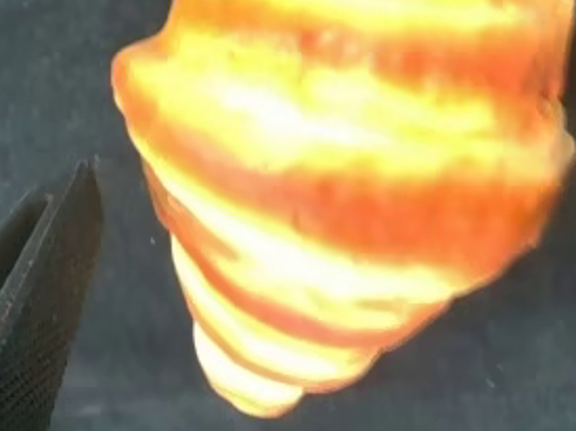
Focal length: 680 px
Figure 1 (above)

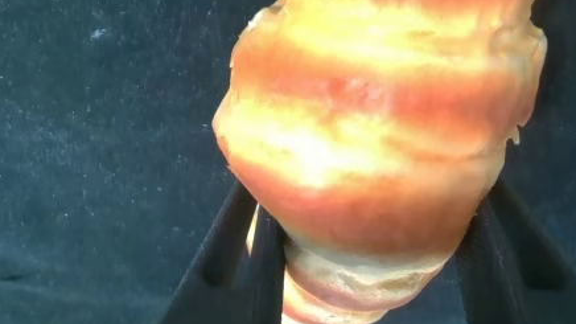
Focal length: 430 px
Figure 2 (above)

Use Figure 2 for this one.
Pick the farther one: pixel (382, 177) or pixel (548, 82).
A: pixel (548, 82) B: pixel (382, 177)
A

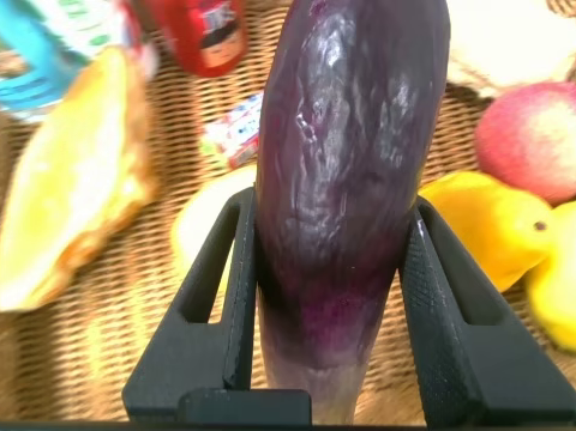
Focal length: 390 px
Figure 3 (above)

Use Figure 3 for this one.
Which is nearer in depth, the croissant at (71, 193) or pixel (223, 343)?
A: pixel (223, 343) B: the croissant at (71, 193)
A

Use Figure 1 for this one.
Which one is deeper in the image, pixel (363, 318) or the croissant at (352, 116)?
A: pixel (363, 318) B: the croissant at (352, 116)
A

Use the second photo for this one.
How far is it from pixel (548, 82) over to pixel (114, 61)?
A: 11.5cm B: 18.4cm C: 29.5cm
A

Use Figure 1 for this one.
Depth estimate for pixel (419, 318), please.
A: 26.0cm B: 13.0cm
B

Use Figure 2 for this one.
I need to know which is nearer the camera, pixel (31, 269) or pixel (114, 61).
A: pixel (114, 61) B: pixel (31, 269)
A

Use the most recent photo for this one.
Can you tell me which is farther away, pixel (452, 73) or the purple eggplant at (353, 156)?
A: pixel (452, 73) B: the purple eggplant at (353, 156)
A

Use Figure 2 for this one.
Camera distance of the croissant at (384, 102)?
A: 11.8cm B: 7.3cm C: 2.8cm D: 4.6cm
B

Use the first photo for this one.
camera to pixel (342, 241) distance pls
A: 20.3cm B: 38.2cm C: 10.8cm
C

